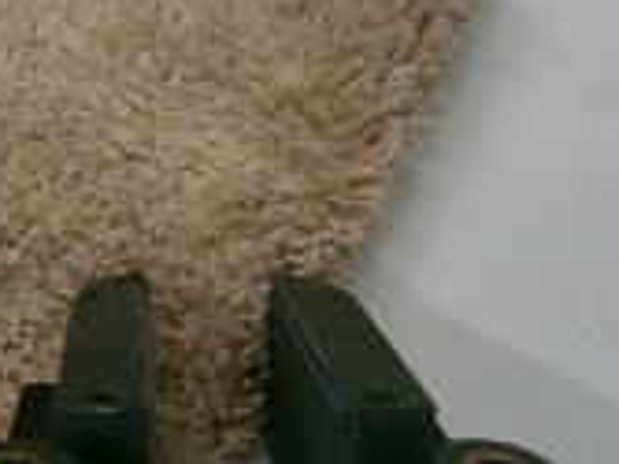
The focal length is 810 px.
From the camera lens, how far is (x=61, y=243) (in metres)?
0.10

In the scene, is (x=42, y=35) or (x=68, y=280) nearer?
(x=68, y=280)

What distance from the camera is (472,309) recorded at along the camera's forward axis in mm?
121

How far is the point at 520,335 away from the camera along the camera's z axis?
119 mm

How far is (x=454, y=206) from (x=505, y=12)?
40mm

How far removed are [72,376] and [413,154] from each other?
0.227 ft

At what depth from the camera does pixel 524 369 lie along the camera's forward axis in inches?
4.57

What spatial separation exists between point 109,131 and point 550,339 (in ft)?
0.22

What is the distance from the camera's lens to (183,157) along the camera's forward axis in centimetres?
11.0

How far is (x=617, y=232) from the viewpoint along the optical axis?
0.415 feet

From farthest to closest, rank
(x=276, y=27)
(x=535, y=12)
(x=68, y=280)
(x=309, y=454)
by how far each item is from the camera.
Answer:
(x=535, y=12)
(x=276, y=27)
(x=68, y=280)
(x=309, y=454)

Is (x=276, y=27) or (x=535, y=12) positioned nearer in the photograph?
(x=276, y=27)

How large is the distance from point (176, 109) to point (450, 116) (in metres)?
0.04

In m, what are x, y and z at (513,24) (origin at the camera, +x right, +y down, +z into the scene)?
(0.033, -0.035, 0.149)

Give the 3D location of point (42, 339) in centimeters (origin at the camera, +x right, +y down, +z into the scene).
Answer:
(-3.3, 1.3, 9.7)

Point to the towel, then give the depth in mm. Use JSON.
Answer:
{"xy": [98, 124], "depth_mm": 115}

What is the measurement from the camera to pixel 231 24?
125 millimetres

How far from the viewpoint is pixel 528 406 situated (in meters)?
0.11
